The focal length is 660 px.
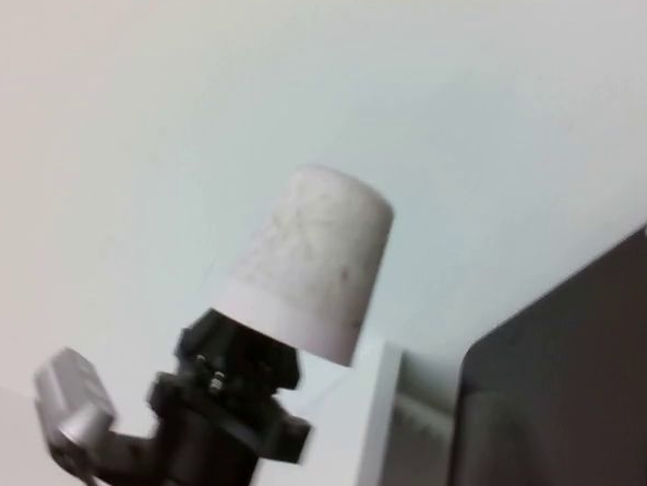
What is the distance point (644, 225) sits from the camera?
0.59m

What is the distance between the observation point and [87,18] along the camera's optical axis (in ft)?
1.93

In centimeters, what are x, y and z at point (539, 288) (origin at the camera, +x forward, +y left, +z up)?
(70.9, -23.0, -4.9)

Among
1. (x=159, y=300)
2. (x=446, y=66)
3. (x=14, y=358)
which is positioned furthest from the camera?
(x=14, y=358)

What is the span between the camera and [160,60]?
1.981ft

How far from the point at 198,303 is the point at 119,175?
227 millimetres

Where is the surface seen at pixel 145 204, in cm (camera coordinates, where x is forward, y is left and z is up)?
(76.4, 20.6, 4.4)

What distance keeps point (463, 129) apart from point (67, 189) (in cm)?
47.1

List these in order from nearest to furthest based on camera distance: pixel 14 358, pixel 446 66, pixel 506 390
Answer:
pixel 446 66, pixel 506 390, pixel 14 358

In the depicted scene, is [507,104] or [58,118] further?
[58,118]

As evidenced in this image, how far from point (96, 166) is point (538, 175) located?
466mm

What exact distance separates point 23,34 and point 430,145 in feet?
1.29

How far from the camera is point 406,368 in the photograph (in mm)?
893

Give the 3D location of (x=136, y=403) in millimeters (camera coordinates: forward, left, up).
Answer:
(1196, 339, -293)

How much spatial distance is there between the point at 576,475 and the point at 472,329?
0.27 metres

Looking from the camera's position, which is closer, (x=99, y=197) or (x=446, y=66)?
(x=446, y=66)

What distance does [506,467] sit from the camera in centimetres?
8.6

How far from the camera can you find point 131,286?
0.90m

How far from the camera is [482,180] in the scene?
0.61m

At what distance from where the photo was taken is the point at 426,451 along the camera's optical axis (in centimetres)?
95.2

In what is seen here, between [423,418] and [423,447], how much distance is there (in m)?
0.04

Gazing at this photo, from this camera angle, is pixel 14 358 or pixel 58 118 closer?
pixel 58 118

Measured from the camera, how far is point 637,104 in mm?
510
